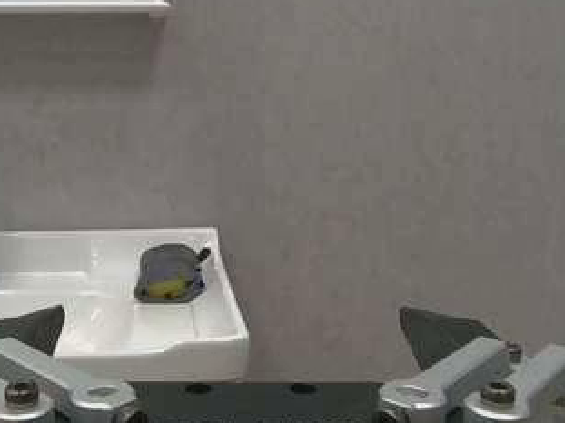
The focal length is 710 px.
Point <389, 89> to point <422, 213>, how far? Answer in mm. 233 mm
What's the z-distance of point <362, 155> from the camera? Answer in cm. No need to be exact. 128 cm
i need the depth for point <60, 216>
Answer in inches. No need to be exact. 47 in
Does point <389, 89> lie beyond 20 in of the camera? Yep
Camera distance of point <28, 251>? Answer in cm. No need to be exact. 117 cm
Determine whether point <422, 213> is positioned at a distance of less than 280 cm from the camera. Yep
